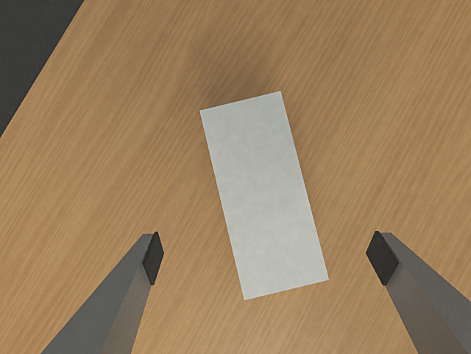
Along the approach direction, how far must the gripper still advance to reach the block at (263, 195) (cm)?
The block at (263, 195): 4.4 cm.
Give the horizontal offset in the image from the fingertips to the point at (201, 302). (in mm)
I'd say 40 mm left.
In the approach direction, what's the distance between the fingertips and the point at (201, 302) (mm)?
The point at (201, 302): 23 mm.
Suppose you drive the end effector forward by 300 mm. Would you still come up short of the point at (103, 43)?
No
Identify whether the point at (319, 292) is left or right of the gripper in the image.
I'm going with right.
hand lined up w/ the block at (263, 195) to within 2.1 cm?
Yes
